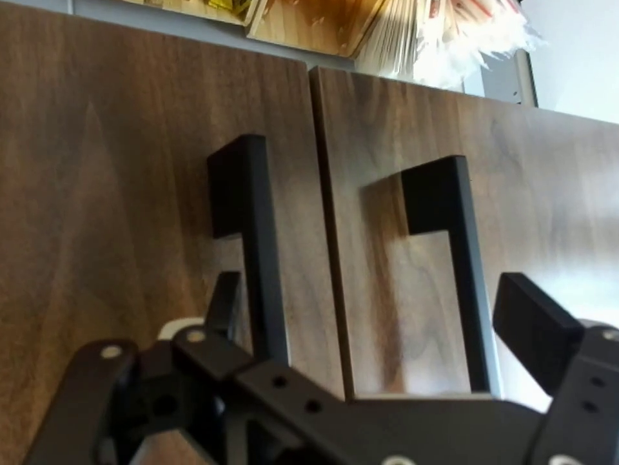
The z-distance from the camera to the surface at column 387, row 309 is 8.8 inches.
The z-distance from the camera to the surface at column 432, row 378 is 9.2 inches.
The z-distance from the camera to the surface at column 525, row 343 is 5.7 inches.
